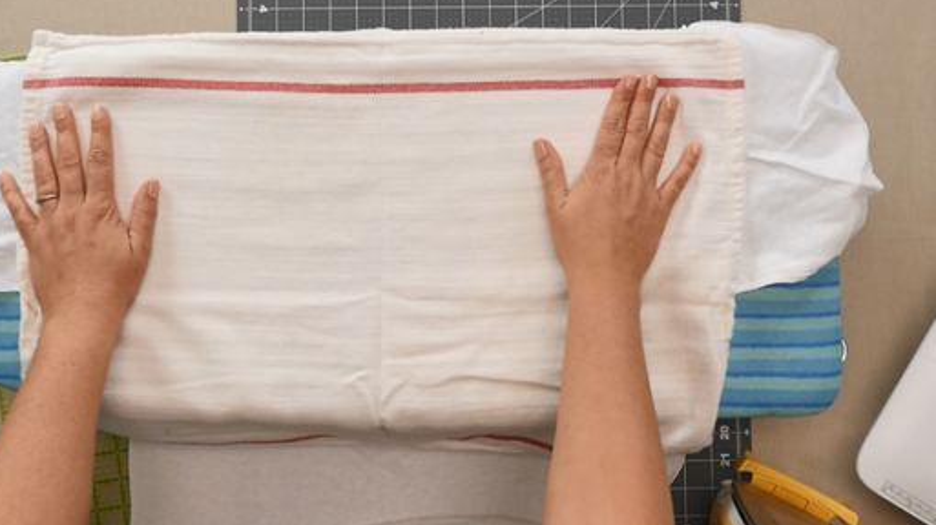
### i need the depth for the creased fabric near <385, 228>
718 millimeters.

